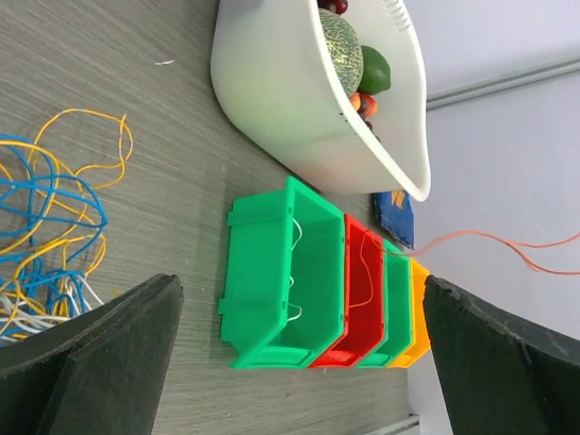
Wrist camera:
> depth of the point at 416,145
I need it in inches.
24.3 in
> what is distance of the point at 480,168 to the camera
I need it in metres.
0.924 m
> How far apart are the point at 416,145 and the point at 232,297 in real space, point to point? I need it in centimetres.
37.3 cm
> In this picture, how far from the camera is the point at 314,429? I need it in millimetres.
519 mm
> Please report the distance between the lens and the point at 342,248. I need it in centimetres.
47.4 cm
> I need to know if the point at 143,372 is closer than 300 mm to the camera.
yep
